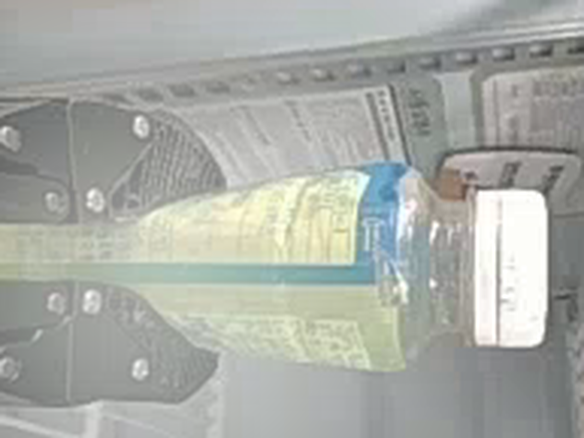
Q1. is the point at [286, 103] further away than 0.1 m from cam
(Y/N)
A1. Y

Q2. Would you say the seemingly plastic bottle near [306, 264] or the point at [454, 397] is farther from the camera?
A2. point at [454, 397]

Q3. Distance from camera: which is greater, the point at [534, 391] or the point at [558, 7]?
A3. point at [534, 391]

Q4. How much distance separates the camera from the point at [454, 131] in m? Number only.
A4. 0.293

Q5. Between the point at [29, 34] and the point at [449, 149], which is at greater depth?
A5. point at [449, 149]

